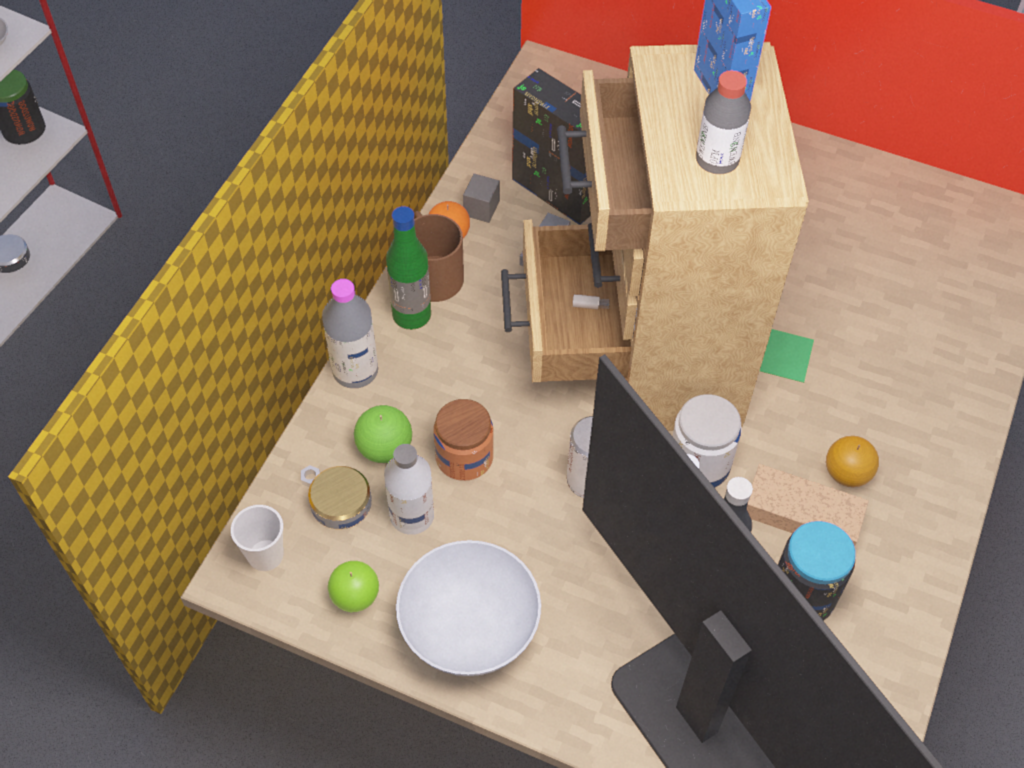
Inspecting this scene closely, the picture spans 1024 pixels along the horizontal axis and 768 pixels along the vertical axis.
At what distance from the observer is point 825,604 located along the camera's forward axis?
1.736m

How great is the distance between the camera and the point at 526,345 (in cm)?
203.6

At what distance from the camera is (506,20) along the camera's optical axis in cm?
333.2

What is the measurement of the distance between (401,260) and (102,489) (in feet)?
1.712

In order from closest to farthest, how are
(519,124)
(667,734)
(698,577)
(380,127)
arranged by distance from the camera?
(698,577), (667,734), (519,124), (380,127)

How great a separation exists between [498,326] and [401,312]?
0.492ft

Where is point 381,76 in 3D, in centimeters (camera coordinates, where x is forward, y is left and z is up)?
(229.5, 22.1, 52.0)

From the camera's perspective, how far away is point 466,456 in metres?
1.846

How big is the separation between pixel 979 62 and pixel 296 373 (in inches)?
48.62

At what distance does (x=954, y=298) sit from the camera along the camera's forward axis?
6.865 feet

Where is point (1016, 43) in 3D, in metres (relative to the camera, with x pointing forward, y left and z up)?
(1.993, -0.741, 0.500)

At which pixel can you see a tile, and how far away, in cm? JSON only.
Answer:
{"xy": [787, 355], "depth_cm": 202.8}

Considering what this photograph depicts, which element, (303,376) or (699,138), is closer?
(699,138)

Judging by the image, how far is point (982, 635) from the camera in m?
2.457

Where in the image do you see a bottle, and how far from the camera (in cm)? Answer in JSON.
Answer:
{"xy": [409, 491], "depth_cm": 176.2}

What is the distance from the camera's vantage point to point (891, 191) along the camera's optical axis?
7.254 ft

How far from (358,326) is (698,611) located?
62.9 cm

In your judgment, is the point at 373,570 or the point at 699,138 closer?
the point at 699,138

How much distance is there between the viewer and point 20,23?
8.312 feet
